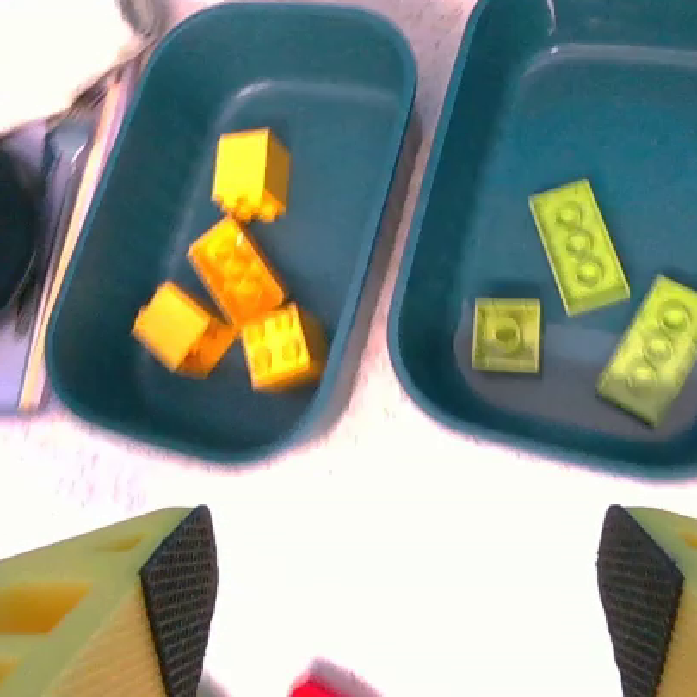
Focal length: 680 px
L/R offset from the gripper to the green brick near x=642, y=379	11 centimetres right
gripper advance needed to reach the green brick near x=642, y=379	20 centimetres
